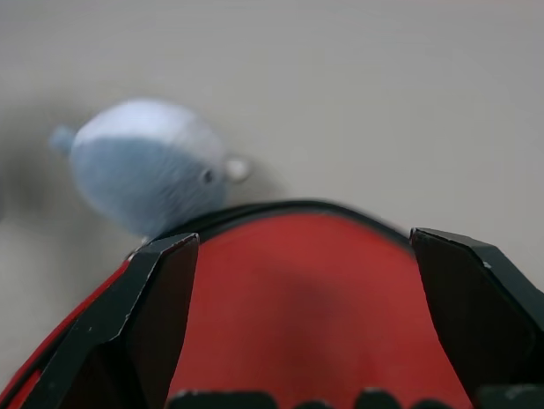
Prompt: Find the distance between the surface at x=482, y=266 and the camera. Use inches. Just the number.
Response: 2.9

Prompt: Find the distance between the surface at x=156, y=308 and the camera. Use inches. Just the number.
Response: 2.7

Prompt: Find the distance between the surface at x=476, y=329 and the camera. Use inches. Just the number.
Response: 2.9

Prompt: Find the distance between the surface at x=121, y=312 and the camera. Use inches. Just the number.
Response: 2.4

Prompt: Find the distance between the surface at x=430, y=276 and the camera. Use inches. Just the number.
Response: 3.7

Prompt: Find the distance between the surface at x=437, y=278 and the camera. Use inches. Just the number.
Response: 3.6

Prompt: Estimate, in the real 3D scene, the distance from the surface at x=482, y=266 to the surface at x=437, y=278. Use inches. Just the number.
Response: 0.7

Prompt: depth from camera for the surface at x=187, y=286
Use inches. Just the number.
Response: 3.6

